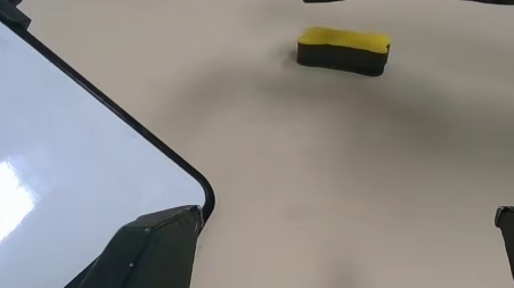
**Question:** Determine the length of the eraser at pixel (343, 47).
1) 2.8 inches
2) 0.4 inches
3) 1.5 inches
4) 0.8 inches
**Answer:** 1) 2.8 inches

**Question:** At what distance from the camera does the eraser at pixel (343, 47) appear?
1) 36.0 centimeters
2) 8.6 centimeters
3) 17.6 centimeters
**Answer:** 1) 36.0 centimeters

